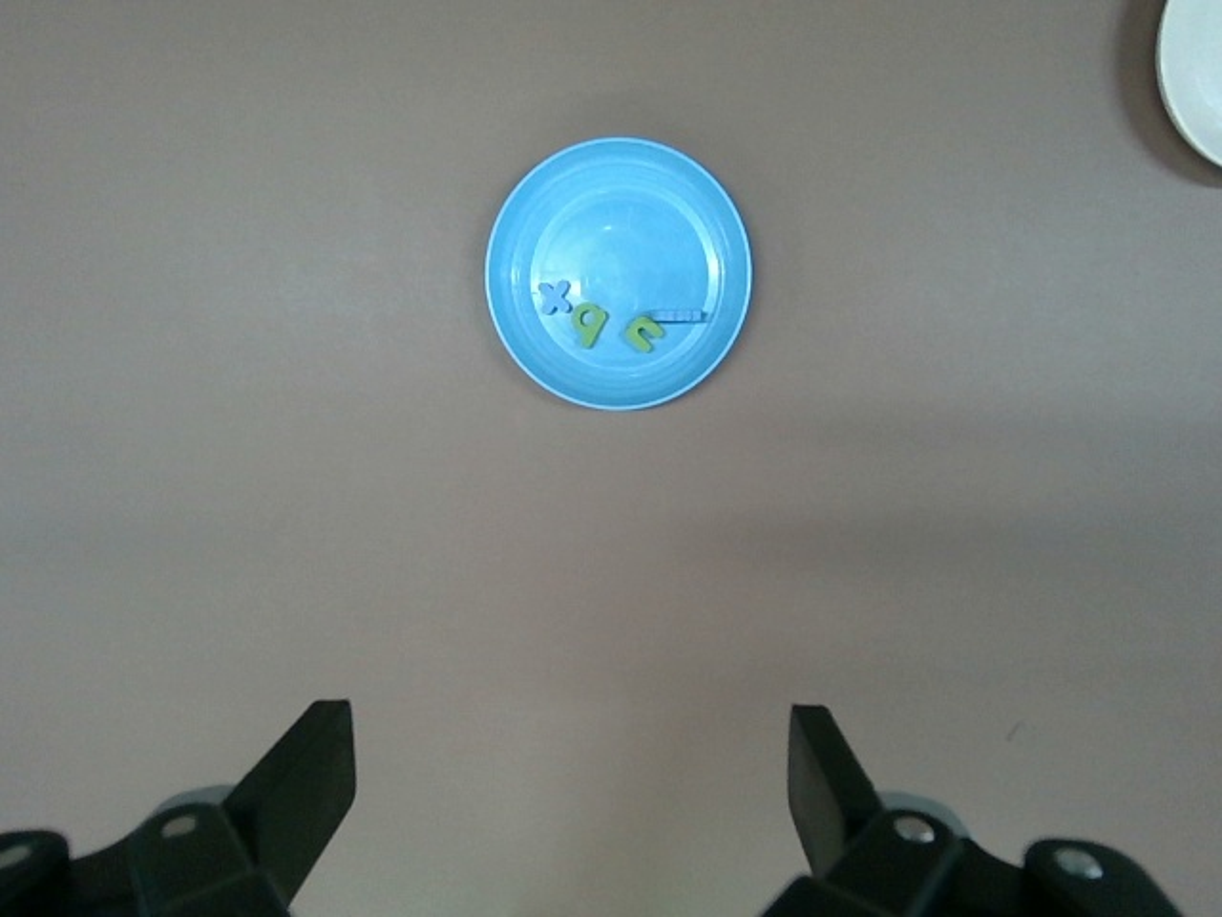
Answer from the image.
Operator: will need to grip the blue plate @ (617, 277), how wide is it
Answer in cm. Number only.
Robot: 19.8
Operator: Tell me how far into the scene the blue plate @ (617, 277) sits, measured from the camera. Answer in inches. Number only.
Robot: 22.6
